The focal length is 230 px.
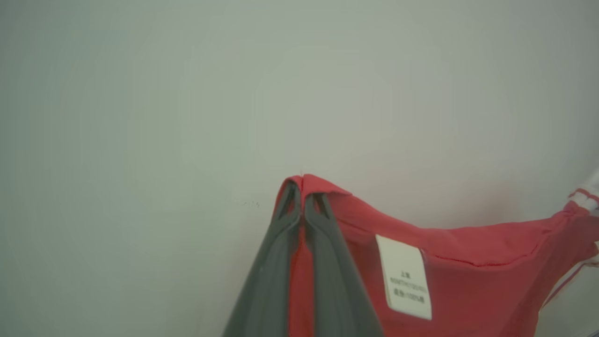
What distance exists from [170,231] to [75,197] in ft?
0.23

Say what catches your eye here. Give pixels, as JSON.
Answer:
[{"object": "white care label", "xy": [405, 276]}, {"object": "garment", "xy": [467, 261]}]

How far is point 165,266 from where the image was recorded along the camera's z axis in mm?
185

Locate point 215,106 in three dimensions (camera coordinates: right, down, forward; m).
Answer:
(-0.070, -0.060, 0.184)

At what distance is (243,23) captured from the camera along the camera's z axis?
0.24m

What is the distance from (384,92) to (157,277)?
0.997 feet

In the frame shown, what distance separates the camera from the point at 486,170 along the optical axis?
0.27 metres

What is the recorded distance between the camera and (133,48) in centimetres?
20.9

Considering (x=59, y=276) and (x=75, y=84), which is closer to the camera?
(x=59, y=276)

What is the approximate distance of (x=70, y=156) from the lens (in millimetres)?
147

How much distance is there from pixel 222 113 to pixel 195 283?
15.0 centimetres

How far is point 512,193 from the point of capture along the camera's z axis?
0.30 meters

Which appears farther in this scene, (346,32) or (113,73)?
(346,32)

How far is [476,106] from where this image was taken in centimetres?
26.2

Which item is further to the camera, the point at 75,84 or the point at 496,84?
the point at 496,84

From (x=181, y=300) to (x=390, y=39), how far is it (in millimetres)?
375

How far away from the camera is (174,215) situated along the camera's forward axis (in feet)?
0.58

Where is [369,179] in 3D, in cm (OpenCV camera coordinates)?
(6.8, 0.1, 22.1)
